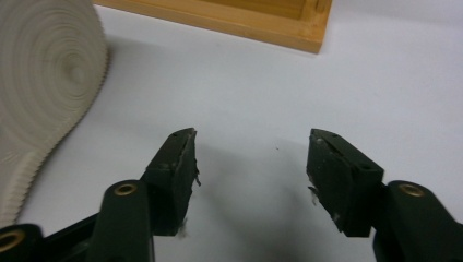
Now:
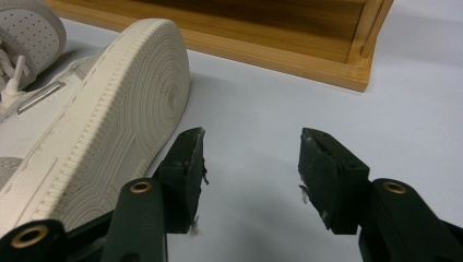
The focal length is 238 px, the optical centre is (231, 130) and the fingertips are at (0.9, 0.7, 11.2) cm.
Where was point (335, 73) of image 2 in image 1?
[286, 32]
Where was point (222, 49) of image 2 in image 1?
[150, 6]
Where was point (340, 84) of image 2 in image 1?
[291, 45]
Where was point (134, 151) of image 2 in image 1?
[6, 142]
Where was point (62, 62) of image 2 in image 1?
out of view
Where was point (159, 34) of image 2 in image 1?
out of view
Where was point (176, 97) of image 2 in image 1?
[80, 68]
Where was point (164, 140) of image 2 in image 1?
[69, 124]
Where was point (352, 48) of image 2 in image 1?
[306, 2]
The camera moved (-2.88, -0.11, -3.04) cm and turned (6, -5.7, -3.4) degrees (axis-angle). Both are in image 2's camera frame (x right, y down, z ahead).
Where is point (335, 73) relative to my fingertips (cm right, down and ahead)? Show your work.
Match in image 1: (286, 32)
Lens distortion: small
With the camera's turn undone = (286, 32) rotated by (-6, 5.7, 3.4) degrees = (314, 62)
Shift in x = 314 − 335 = -21 px
Pixels from centre = 314 − 231 = 83 px
Depth = (focal length × move right − pixels from centre × move ahead) ÷ shift = (238 × (-2.88) − 83 × (-3.04)) ÷ (-21) = (-685.44 − (-252.32)) ÷ (-21) = -433.12 ÷ (-21) = 20.6 cm
Right of the camera = (x − centre x) × depth ÷ focal length = (335 − 231) × 20.6 ÷ 238 = 9.0 cm
Down from the camera = (y − centre y) × depth ÷ focal length = (73 − 130) × 20.6 ÷ 238 = -4.9 cm
Offset = (right, down, depth) − fingertips = (9.0, -4.9, 20.6) − (0.9, 0.7, 11.2) = (8.1, -5.6, 9.4) cm
Between the fingers? no
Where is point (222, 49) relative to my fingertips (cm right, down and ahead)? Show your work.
Match in image 1: (150, 6)
Lens distortion: small
With the camera's turn undone = (150, 6) rotated by (-6, 5.7, 3.4) degrees = (185, 35)
Shift in x = 185 − 222 = -37 px
Pixels from centre = 185 − 231 = -46 px
Depth = (focal length × move right − pixels from centre × move ahead) ÷ shift = (238 × (-2.88) − (-46) × (-3.04)) ÷ (-37) = (-685.44 − 139.84) ÷ (-37) = -825.28 ÷ (-37) = 22.3 cm
Right of the camera = (x − centre x) × depth ÷ focal length = (222 − 231) × 22.3 ÷ 238 = -0.8 cm
Down from the camera = (y − centre y) × depth ÷ focal length = (49 − 130) × 22.3 ÷ 238 = -7.6 cm
Offset = (right, down, depth) − fingertips = (-0.8, -7.6, 22.3) − (0.9, 0.7, 11.2) = (-1.7, -8.3, 11.1) cm
Between the fingers? no
